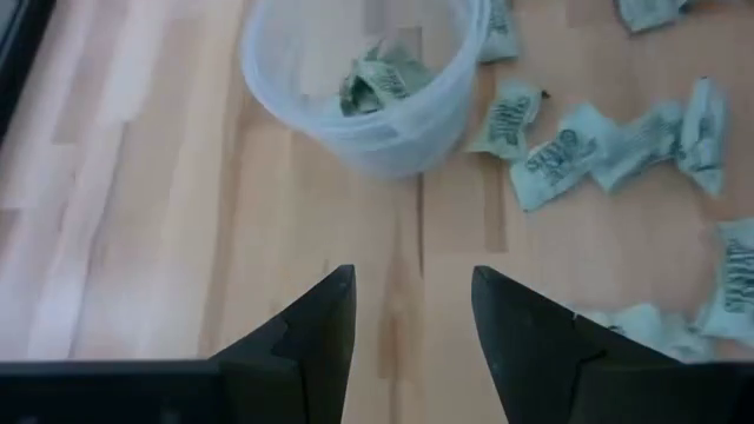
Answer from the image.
> In the wrist view, how should the gripper be shifted to sit in line with the green-and-white sachet located at [702, 133]? Spell it out.
right: fourteen centimetres / up: three centimetres
> the move, not forward, that aims the claw at the green packet located at [514, 107]? Spell it out.
right: six centimetres / up: four centimetres
> If we only count the gripper's forward direction, how far is the green-and-white sachet located at [702, 133] from the fingertips? Spell it out.
eight centimetres
> What's the depth of the green packet located at [514, 107] in this frame? Spell it out.
twenty-one centimetres
